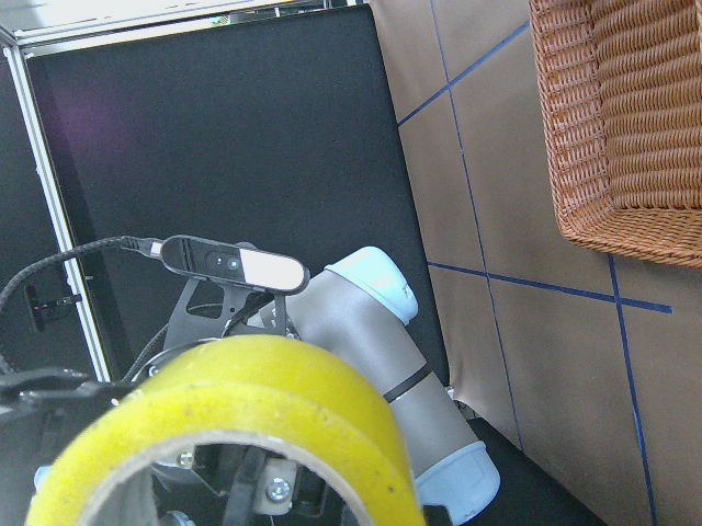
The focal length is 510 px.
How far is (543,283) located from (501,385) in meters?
0.368

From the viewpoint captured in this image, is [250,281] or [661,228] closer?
[250,281]

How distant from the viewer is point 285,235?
142.4cm

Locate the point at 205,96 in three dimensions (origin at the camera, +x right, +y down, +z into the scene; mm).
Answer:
(-392, -440, 1355)

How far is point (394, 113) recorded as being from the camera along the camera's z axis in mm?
1422

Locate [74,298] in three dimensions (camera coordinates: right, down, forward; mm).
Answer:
(-703, 94, 1281)

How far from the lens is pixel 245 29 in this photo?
1.350m

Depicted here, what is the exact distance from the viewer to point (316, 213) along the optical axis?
142.9 centimetres

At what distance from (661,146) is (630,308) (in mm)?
223

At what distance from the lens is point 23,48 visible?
1260 millimetres

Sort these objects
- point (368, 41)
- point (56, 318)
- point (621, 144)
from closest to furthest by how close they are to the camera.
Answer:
point (621, 144) → point (56, 318) → point (368, 41)

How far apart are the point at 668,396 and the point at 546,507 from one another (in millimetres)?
405

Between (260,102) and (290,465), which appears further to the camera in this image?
(260,102)

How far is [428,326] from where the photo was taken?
1.488 meters

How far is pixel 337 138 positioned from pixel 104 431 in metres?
1.373

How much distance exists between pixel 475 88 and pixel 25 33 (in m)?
1.113

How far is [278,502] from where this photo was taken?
16.0cm

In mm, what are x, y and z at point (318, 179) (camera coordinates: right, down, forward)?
(-94, -231, 1421)

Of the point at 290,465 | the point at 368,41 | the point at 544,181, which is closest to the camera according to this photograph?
the point at 290,465

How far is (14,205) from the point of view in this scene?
50.38 inches

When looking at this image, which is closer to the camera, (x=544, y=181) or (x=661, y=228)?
(x=661, y=228)

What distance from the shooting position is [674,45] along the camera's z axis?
487mm

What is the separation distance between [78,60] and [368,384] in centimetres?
147.2
